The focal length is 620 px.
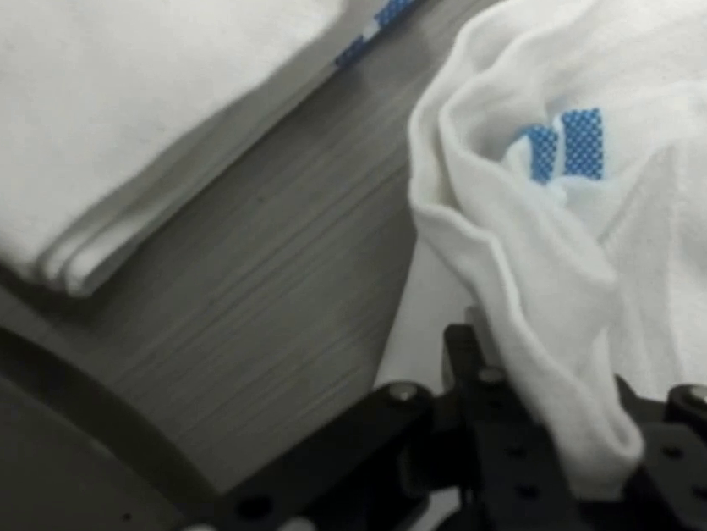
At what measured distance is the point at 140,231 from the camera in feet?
0.55

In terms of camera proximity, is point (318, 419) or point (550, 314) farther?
point (318, 419)

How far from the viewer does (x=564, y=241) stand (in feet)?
0.42

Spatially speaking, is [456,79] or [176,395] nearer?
[456,79]

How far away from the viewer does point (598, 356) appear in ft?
0.40

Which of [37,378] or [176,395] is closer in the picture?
[37,378]

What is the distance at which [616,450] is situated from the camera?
10.0 centimetres

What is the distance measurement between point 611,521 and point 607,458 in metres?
0.01

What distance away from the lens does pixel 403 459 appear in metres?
0.11

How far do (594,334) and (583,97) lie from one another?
0.07m

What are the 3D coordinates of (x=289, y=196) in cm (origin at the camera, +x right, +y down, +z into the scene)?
(-1.8, -1.9, 17.7)

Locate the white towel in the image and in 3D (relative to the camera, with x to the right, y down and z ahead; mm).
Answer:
(695, 228), at (88, -10, 155)

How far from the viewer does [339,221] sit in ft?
0.58

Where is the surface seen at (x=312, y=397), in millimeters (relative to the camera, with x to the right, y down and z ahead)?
(-13, 42, 198)

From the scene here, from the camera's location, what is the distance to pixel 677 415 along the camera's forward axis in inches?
4.58

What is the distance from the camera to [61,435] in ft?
0.47

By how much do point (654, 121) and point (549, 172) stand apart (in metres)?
0.03

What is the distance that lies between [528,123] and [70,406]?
0.13m
